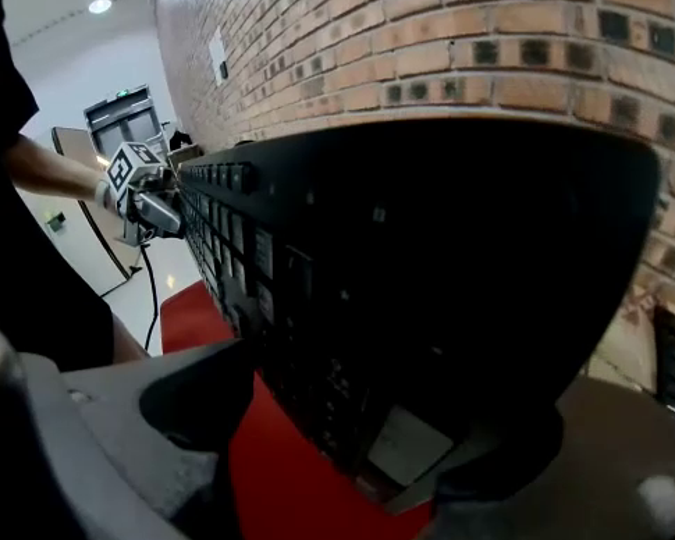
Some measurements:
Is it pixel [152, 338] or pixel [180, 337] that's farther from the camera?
pixel [152, 338]
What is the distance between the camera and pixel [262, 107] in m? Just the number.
0.751
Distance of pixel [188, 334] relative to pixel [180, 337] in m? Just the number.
0.020
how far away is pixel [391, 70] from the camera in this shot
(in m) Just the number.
0.313
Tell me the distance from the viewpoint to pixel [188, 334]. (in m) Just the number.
0.357
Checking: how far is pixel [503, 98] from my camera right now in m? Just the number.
0.215
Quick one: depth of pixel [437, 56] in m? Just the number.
0.238
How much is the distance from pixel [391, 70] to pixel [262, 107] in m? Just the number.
0.704
